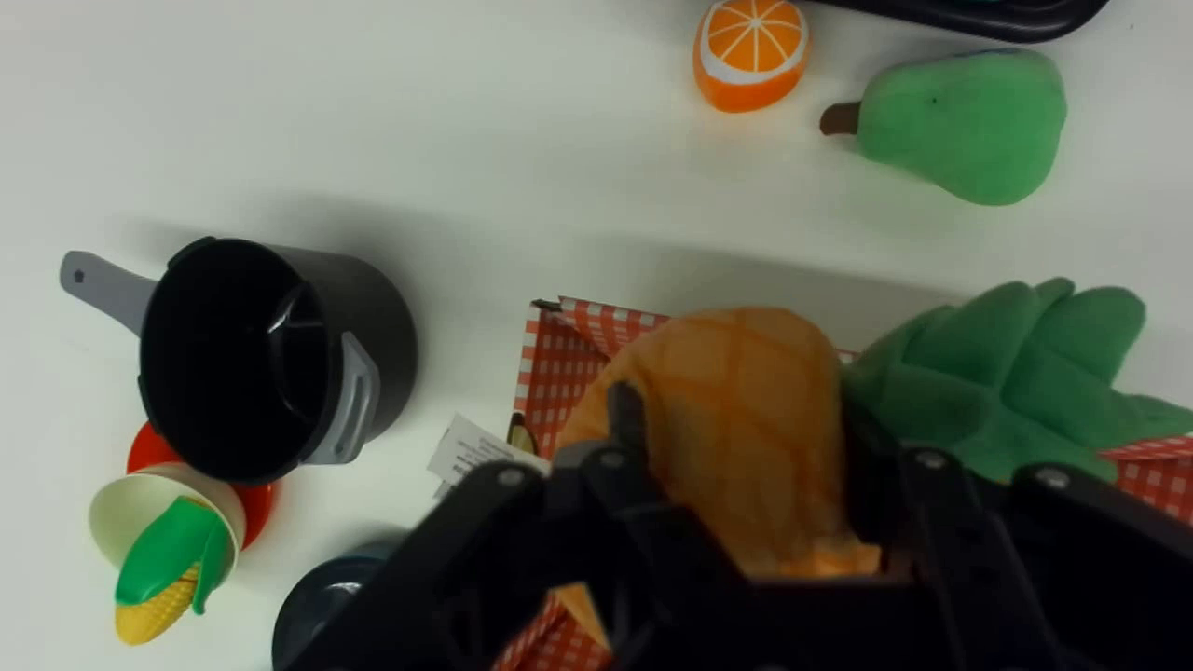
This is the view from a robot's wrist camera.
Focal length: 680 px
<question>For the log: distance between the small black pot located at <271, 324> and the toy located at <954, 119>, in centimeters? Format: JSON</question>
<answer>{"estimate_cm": 36}</answer>
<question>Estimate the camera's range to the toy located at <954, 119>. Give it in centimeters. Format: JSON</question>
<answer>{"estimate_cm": 29}</answer>
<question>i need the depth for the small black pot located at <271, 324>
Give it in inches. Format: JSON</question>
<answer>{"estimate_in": 15}</answer>
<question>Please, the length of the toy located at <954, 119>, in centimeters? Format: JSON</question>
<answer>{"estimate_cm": 8}</answer>
